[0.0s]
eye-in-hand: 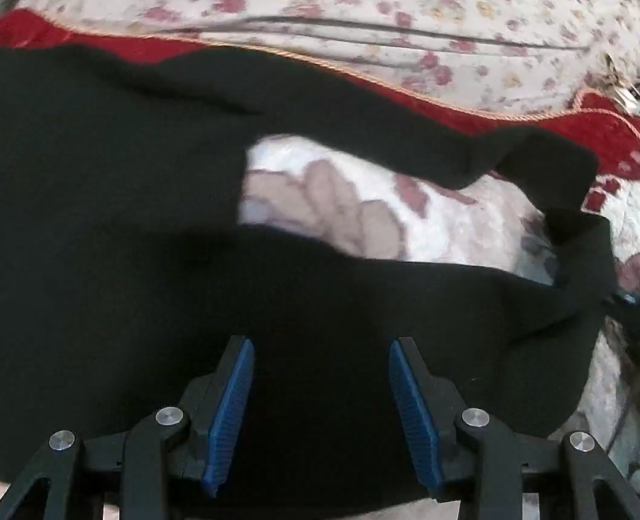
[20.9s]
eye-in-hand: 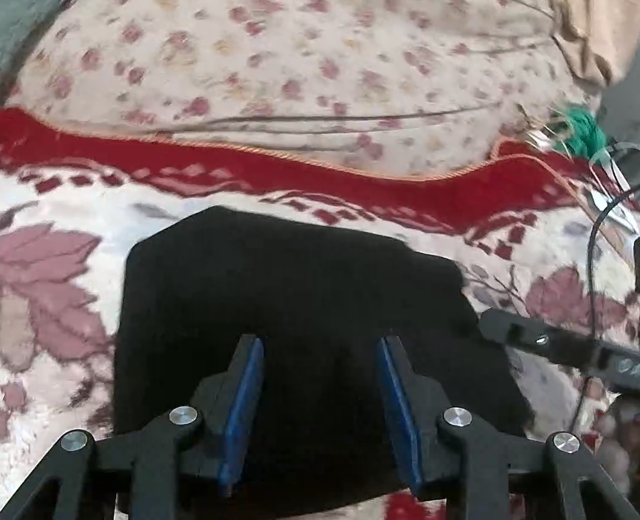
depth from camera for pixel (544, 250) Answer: about 16.7 inches
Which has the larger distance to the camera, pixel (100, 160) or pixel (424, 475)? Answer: pixel (100, 160)
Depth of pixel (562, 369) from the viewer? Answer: about 12.6 inches
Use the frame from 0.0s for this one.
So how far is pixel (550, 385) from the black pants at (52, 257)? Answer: about 10.4 inches
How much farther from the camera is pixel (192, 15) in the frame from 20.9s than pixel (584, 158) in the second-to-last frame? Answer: 3.5 inches
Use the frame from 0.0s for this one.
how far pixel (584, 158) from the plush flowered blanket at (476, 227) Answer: about 6.6 inches
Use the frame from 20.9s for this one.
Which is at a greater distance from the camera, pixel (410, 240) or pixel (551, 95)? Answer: pixel (551, 95)
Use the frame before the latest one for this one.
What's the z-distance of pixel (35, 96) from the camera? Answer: about 6.7 inches
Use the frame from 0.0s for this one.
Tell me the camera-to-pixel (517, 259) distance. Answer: about 9.8 inches
